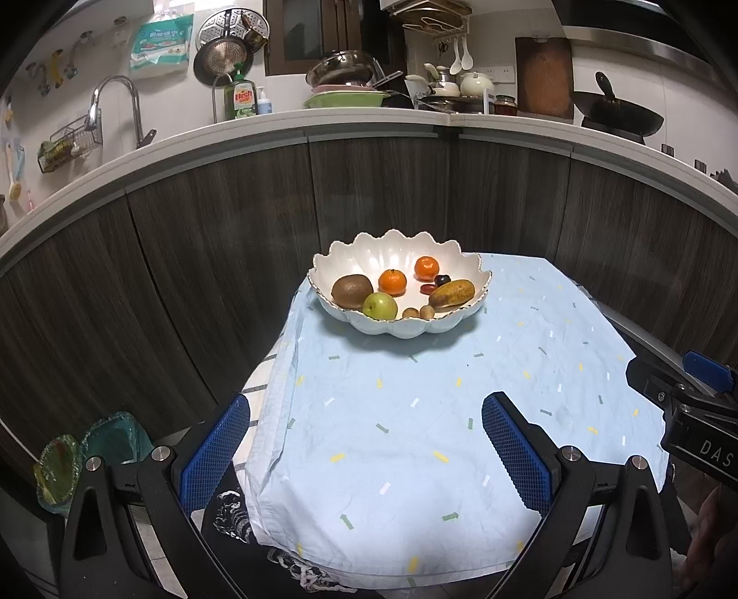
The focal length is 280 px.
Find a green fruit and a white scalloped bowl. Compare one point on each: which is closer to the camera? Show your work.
Green fruit: at (380, 306), depth: about 38.5 cm
White scalloped bowl: at (370, 256), depth: about 53.8 cm
Comparison: 38.5 < 53.8
Answer: green fruit
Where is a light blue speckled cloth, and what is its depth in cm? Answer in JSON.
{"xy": [372, 472], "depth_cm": 23.8}
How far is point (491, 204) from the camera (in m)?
0.700
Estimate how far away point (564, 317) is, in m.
0.409
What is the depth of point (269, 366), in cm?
36.6
